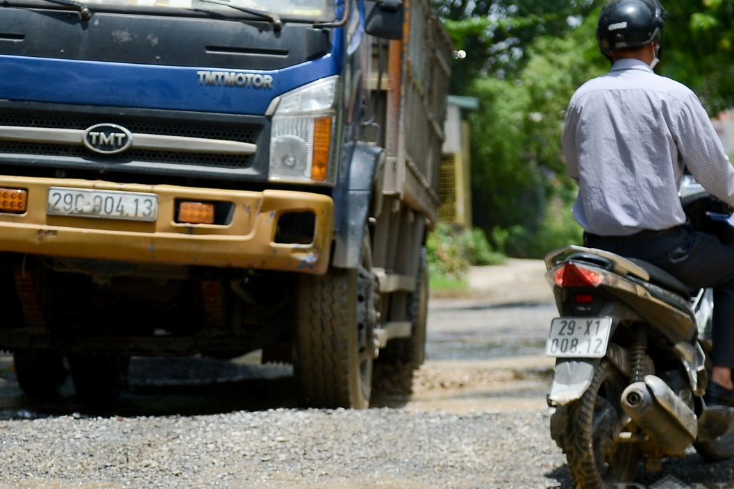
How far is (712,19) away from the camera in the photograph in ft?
187

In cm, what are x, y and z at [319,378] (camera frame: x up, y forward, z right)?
(-67, 1522, -23)

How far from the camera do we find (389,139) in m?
18.7

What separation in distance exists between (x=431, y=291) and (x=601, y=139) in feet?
137

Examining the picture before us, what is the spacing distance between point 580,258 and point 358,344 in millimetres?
5498

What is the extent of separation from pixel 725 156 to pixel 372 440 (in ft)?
8.86

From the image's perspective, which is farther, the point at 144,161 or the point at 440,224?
the point at 440,224

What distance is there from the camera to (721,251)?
1165 cm

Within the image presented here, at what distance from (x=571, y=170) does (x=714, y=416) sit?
1.12 meters

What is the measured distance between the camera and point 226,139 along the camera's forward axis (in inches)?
556

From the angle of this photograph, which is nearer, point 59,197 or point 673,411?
point 673,411

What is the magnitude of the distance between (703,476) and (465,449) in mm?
1271

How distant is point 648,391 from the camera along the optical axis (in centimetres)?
1082

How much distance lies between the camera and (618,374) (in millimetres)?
10979

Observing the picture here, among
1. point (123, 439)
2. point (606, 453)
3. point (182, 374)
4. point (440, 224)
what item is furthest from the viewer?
point (440, 224)

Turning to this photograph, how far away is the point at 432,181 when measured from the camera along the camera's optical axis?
25.1 meters

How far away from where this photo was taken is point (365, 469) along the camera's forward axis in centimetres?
1252

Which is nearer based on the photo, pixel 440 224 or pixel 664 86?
pixel 664 86

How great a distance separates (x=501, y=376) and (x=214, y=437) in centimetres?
915

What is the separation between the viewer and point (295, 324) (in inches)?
603

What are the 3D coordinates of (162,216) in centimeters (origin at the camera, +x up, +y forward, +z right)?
(13, 1393, -93)

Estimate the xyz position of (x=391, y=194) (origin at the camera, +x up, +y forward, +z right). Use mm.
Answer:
(311, 19124, 152)

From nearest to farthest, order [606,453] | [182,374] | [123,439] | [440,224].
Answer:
[606,453] → [123,439] → [182,374] → [440,224]
